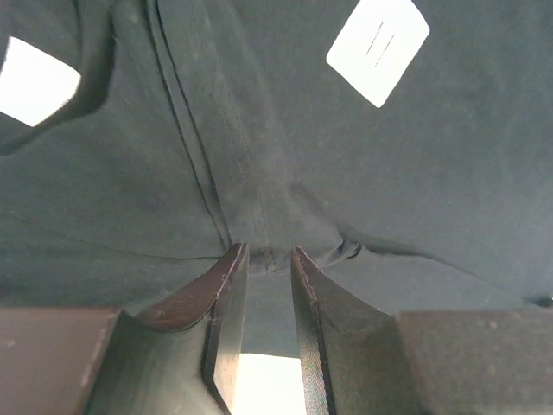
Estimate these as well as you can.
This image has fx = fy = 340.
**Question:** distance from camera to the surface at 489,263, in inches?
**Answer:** 13.6 in

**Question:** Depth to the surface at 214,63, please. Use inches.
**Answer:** 6.3 in

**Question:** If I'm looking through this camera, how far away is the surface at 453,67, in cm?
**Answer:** 21.6 cm

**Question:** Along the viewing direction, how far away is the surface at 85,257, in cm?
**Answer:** 17.5 cm

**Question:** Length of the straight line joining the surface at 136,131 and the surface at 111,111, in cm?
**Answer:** 1.3 cm

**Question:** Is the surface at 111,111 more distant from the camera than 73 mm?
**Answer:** yes

